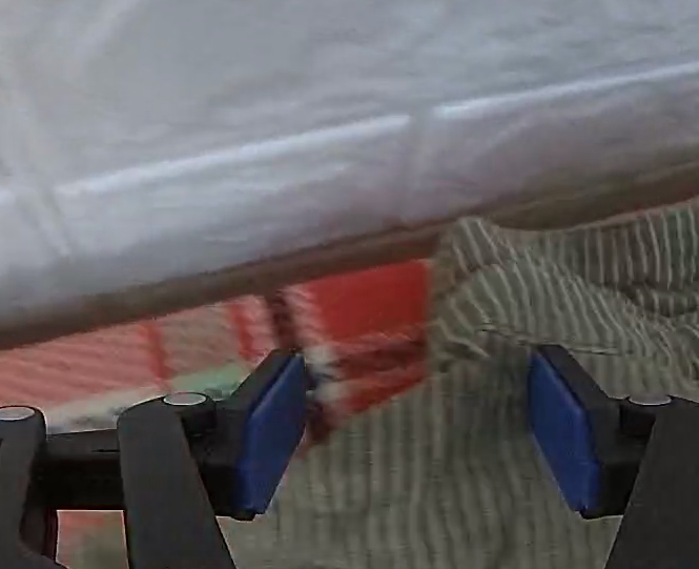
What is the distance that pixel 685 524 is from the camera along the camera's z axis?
2.79 inches

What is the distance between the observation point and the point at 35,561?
67 millimetres

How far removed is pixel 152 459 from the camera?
8.9 centimetres

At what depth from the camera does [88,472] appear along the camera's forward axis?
0.09m

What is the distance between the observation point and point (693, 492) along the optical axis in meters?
0.08

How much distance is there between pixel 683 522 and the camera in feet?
0.23

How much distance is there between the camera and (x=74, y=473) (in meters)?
0.09

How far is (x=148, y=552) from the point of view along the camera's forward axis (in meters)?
0.07
